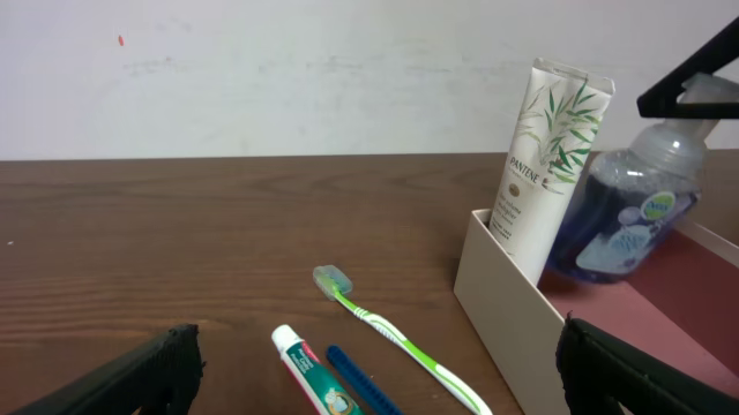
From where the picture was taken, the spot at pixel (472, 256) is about 0.311 m away.
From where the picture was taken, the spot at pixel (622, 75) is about 0.637 m away.
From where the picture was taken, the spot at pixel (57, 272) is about 0.350 m away.
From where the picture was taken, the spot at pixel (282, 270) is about 0.373 m away.
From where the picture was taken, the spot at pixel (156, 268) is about 0.365 m away.
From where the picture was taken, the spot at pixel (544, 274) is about 0.386 m away.
